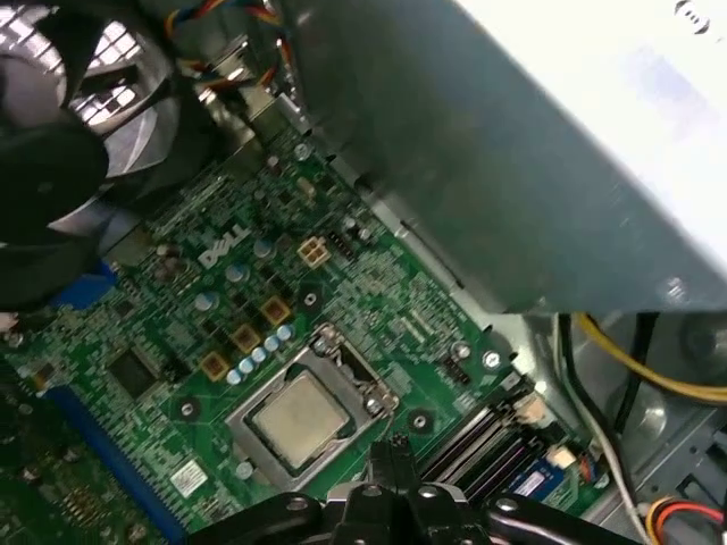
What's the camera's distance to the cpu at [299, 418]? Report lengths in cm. 20.0 centimetres
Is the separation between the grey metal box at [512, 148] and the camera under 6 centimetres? no
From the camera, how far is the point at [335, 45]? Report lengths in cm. 13.0 centimetres
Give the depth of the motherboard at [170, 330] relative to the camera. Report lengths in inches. 8.2 inches
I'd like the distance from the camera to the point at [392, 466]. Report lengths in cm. 12.8 centimetres
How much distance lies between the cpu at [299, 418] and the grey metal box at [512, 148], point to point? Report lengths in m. 0.152 metres
